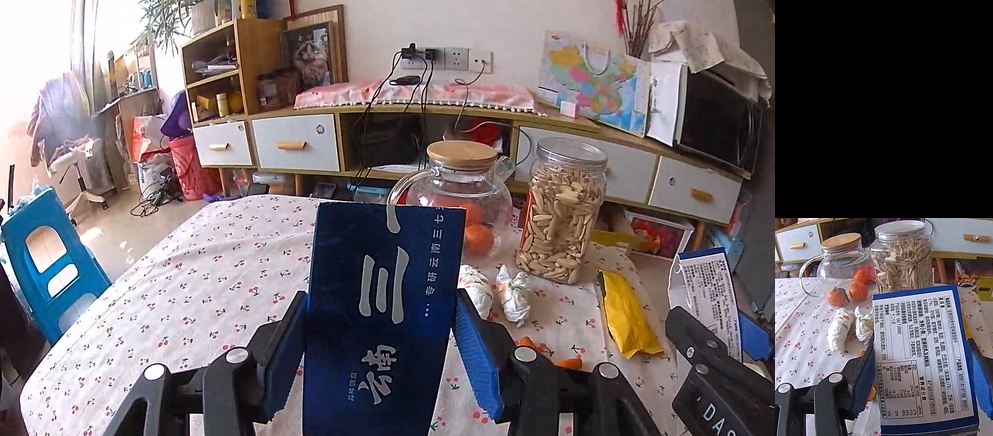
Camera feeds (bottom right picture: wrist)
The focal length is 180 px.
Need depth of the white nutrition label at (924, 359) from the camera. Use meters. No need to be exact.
0.10 m, roughly.
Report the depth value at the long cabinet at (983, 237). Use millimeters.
The long cabinet at (983, 237) sits about 655 mm away.
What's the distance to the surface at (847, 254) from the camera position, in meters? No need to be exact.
Roughly 0.32 m.
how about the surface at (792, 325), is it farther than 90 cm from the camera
No
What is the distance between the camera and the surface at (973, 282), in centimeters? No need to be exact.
The surface at (973, 282) sits about 75 cm away.
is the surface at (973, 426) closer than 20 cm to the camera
Yes
